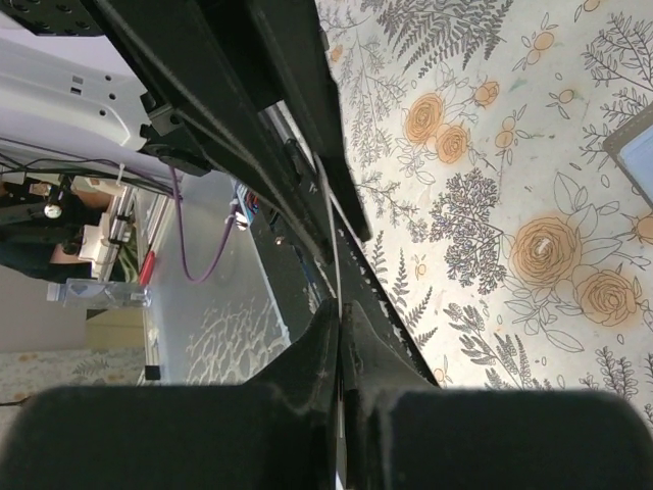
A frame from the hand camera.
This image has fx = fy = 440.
Pixel 81,300 or pixel 22,136, farther from camera?

pixel 81,300

Which is further off, pixel 254,312 or pixel 323,372?

pixel 254,312

Where along the depth axis is pixel 29,81, counting from the camera? [centimeters]

about 40.1 cm

Please report the distance between the lens and pixel 0,324. [centimeters]

about 219.0 cm

